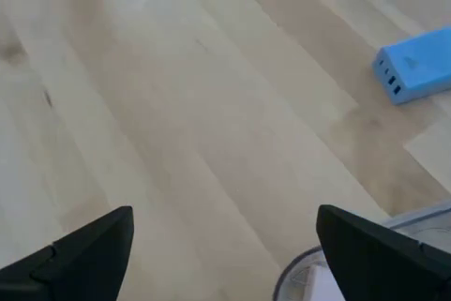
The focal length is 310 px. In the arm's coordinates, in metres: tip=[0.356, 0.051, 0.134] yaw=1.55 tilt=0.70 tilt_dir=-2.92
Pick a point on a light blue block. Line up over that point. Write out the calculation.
Light blue block: pixel (425, 64)
Where the gripper would land: (249, 244)
Error right in the picture ≈ 0.146 m
Error up in the picture ≈ 0.135 m
Picture right, in the arm's axes = (cos(yaw), sin(yaw)) = (cos(1.55), sin(1.55)) = (0.021, 1.000)
Picture up, in the arm's axes = (-sin(yaw), cos(yaw)) = (-1.000, 0.021)
Move = error right × picture right + error up × picture up = 0.146 × (0.021, 1.000) + 0.135 × (-1.000, 0.021) = (-0.132, 0.149) m
Goal = tip + move = (0.356, 0.051) + (-0.132, 0.149) = (0.224, 0.200) m
Length of the move = √((-0.132)² + 0.149²) = 0.199 m
Already lined up (within 0.02 m)? 0.199 ≥ 0.02, so no
